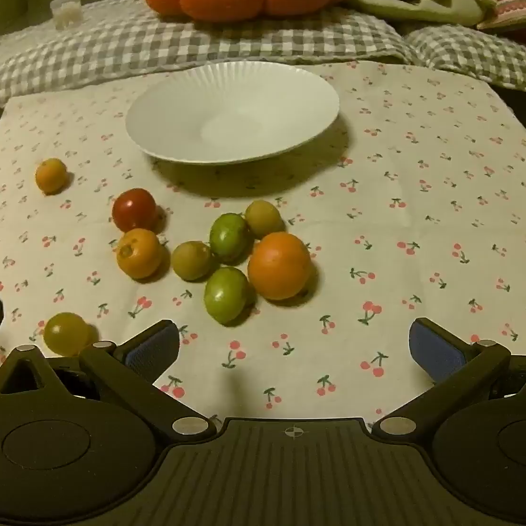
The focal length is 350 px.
breadth of the fruit at (280, 268) = 0.041 meters
real distance the fruit at (280, 268) to the white plate at (229, 111) = 0.236 meters
closer to viewer the white plate vs the fruit at (280, 268) = the fruit
